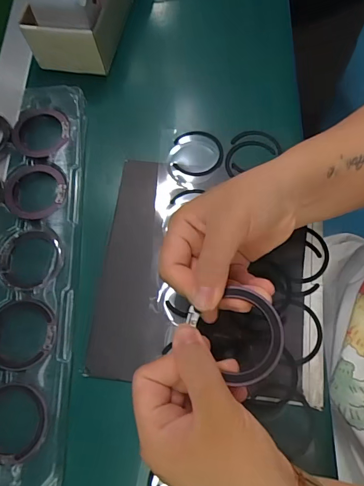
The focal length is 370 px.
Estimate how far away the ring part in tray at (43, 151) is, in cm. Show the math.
Edges: (11, 133), (69, 133)
Physical span ≈ 5.9 cm
Span in pixels = 69 − 11 = 58 px
Distance = focal length × physical span / span in pixels = 370 × 5.9 / 58 = 37.6 cm
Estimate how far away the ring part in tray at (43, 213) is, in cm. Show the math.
Edges: (3, 192), (66, 192)
Physical span ≈ 6.1 cm
Span in pixels = 66 − 3 = 63 px
Distance = focal length × physical span / span in pixels = 370 × 6.1 / 63 = 35.8 cm
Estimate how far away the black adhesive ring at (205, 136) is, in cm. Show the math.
Edges: (170, 162), (222, 162)
Physical span ≈ 5.2 cm
Span in pixels = 222 − 170 = 52 px
Distance = focal length × physical span / span in pixels = 370 × 5.2 / 52 = 37.0 cm
